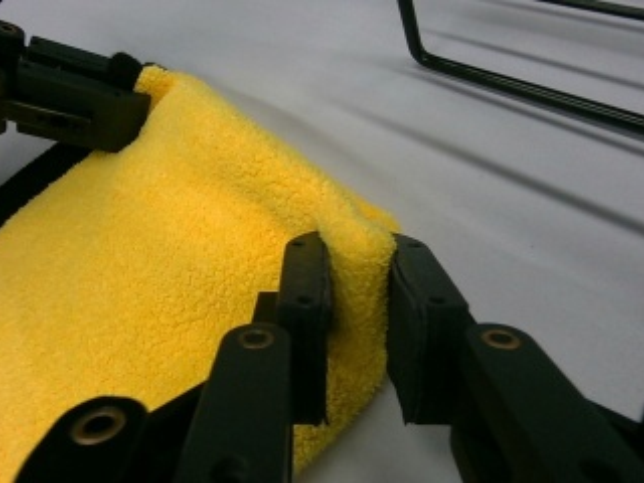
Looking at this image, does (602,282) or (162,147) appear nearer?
(602,282)

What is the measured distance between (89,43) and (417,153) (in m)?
0.20

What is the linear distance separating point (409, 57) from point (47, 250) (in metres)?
0.15

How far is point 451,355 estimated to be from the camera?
72 millimetres

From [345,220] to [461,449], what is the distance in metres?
0.05

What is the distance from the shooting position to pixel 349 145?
140 mm

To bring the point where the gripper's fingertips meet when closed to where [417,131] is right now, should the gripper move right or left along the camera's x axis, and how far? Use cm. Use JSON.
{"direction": "right", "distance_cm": 2.2}

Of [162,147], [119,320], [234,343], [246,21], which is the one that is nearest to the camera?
[234,343]

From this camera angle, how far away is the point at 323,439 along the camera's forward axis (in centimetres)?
9.0

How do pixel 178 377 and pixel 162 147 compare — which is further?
pixel 162 147

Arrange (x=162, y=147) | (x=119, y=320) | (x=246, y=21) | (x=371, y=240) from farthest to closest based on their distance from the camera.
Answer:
1. (x=246, y=21)
2. (x=162, y=147)
3. (x=119, y=320)
4. (x=371, y=240)

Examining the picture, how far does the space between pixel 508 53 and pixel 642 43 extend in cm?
3.5

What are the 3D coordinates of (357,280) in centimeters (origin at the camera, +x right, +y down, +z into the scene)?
(0.7, 0.8, 8.9)

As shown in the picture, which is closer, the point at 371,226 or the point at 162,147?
the point at 371,226

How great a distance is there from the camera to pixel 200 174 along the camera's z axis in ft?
0.43

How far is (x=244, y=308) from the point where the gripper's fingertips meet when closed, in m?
0.03

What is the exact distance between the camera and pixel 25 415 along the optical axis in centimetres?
11.2

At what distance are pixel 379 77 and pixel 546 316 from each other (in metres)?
0.09

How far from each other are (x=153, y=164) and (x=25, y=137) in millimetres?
109

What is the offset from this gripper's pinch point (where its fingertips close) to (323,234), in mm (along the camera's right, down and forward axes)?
(-7, -8, -17)

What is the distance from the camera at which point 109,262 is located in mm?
136

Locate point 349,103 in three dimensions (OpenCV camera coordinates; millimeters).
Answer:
(9, -47, 148)

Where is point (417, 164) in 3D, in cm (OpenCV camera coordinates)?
(2.8, -2.3, 12.9)

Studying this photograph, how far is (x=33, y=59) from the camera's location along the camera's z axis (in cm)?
14.3

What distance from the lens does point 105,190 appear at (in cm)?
15.9

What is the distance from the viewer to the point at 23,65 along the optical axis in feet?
0.45

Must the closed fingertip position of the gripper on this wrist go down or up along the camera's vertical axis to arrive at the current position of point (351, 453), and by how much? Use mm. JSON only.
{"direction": "down", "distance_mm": 41}
